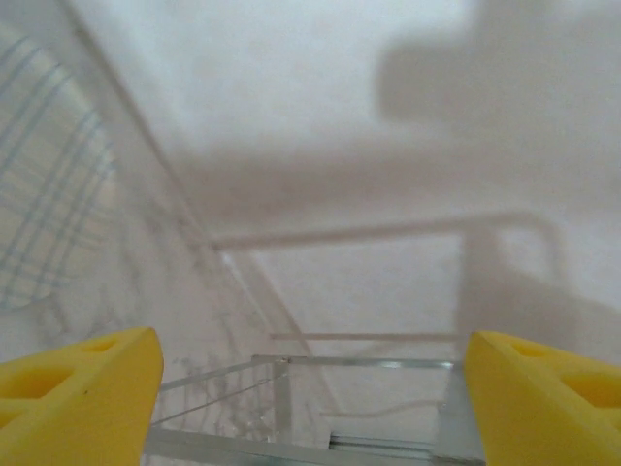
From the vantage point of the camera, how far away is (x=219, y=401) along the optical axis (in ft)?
1.806

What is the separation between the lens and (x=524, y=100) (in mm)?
354

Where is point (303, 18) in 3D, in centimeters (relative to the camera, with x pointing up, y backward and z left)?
(20.2, -35.9, 0.6)

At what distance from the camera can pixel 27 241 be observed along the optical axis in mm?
324

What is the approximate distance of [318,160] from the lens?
45.1cm

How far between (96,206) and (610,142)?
20.15 inches

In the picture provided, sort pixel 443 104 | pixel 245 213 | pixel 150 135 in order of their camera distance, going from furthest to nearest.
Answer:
pixel 245 213 → pixel 150 135 → pixel 443 104

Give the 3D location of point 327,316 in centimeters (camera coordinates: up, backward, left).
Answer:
(-14.4, -64.1, -3.1)

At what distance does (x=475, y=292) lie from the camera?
0.521 meters

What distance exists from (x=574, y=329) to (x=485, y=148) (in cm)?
31.6

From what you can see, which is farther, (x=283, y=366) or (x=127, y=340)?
(x=283, y=366)

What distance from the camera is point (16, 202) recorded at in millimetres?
320

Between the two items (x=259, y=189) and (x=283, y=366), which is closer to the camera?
(x=259, y=189)

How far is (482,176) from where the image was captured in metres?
0.410

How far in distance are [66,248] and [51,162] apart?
0.081m

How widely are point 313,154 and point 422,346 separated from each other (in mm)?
380

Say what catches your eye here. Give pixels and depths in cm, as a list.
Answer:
- checked plate [39,194]: 33.8 cm

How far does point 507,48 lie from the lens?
33.2 centimetres
